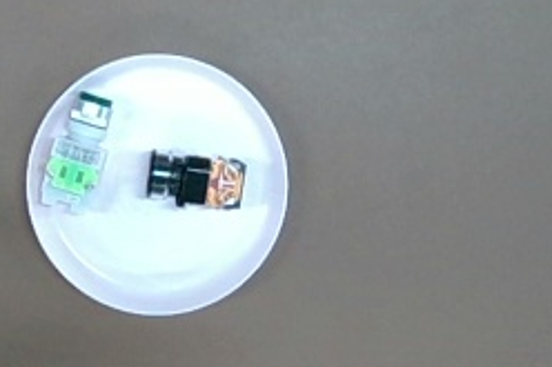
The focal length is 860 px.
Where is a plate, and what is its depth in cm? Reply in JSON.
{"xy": [150, 259], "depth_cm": 63.1}
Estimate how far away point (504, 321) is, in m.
0.644
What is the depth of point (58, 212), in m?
0.618
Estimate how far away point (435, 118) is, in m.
0.616
